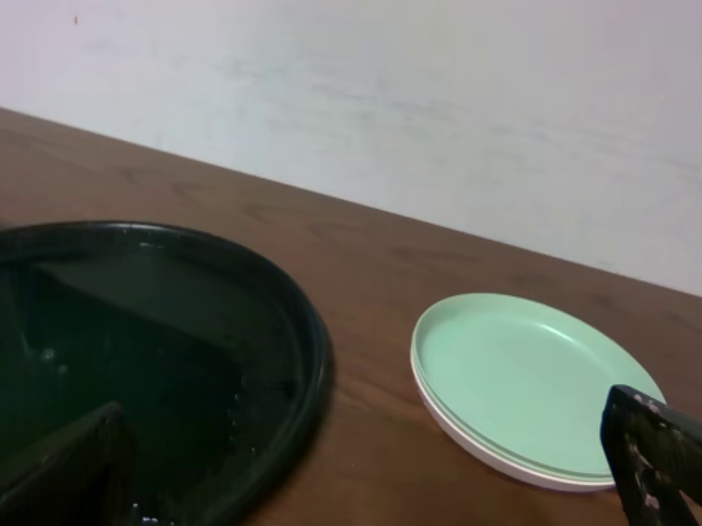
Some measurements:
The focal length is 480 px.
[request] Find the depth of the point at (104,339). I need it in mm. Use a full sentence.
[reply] From the lens, the point at (104,339) is about 355 mm away.
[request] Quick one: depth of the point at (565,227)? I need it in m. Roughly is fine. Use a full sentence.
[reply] The camera sees the point at (565,227) at a depth of 0.57 m.
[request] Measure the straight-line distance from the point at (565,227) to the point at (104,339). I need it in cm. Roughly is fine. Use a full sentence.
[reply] Going straight from the point at (565,227) to the point at (104,339) covers 50 cm.
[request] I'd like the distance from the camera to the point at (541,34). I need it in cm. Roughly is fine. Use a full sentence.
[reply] The depth of the point at (541,34) is 49 cm.
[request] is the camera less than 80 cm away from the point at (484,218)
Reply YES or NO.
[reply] YES.
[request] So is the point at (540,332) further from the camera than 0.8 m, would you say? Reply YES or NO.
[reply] NO.
